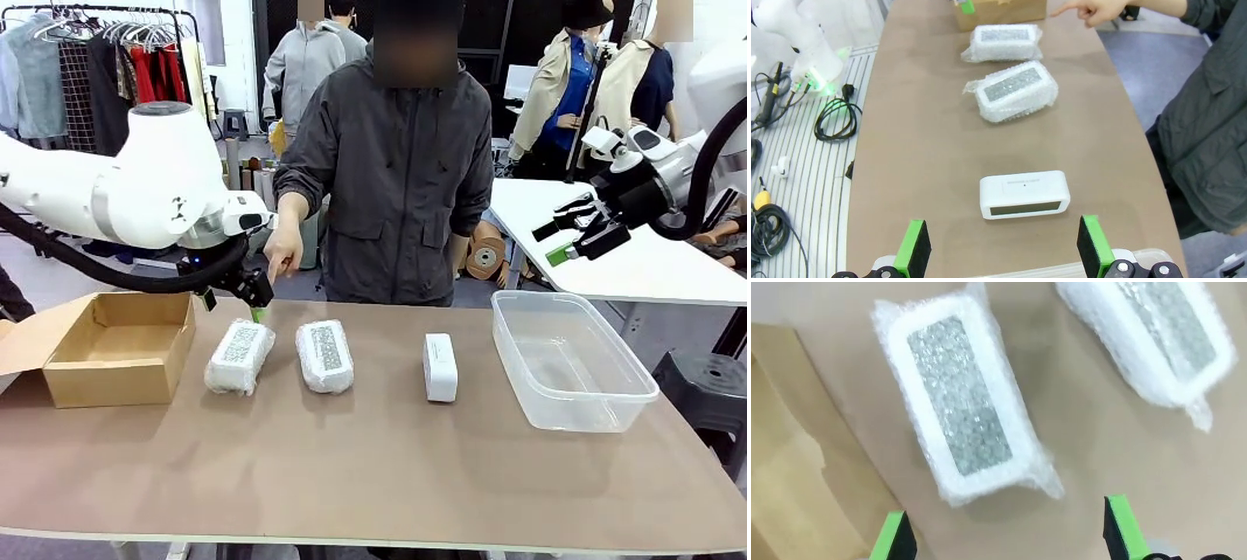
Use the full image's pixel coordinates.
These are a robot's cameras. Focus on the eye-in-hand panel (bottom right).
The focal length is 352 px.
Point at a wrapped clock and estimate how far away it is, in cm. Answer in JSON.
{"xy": [962, 407], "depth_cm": 24.4}
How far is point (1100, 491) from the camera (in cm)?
30.8
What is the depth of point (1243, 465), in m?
0.302
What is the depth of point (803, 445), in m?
0.307
